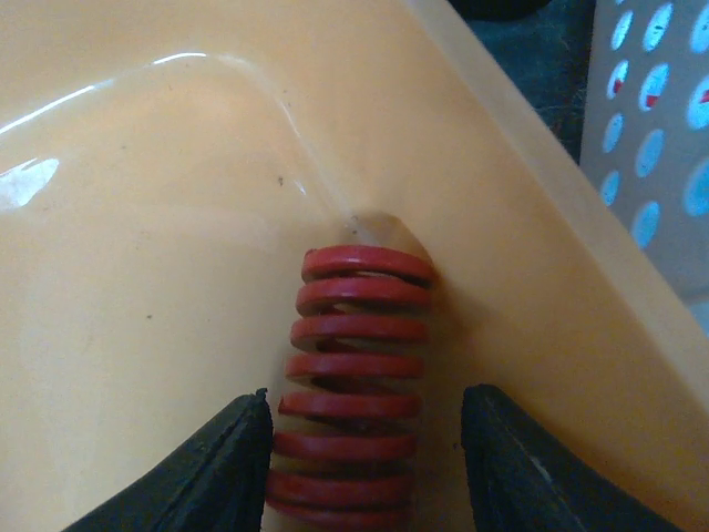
**Question:** distance camera the large red spring near <355, 377>
In millimeters, please.
**Answer:** 86 millimetres

**Question:** Depth estimate for the orange tray near <133, 277>, please. In millimeters, please.
**Answer:** 113 millimetres

**Question:** Roughly how far is the point at <39, 112> from the point at <234, 192> in the actual scene, in millimeters?
**Answer:** 61 millimetres

**Question:** Quick check: how far is the large red spring near <355, 377> from the orange tray near <133, 277>, in millimeters?
**Answer:** 67 millimetres

**Question:** How far away from the viewer does the point at <417, 111> sit, in millimeters?
**Answer:** 73 millimetres

**Question:** Next, the distance between the point at <126, 125> and the point at <113, 437>. In millimeters, please.
**Answer:** 85 millimetres

**Question:** Please compute the straight-line distance between the point at <268, 309> and the point at <610, 509>. In millimeters, please.
**Answer:** 81 millimetres

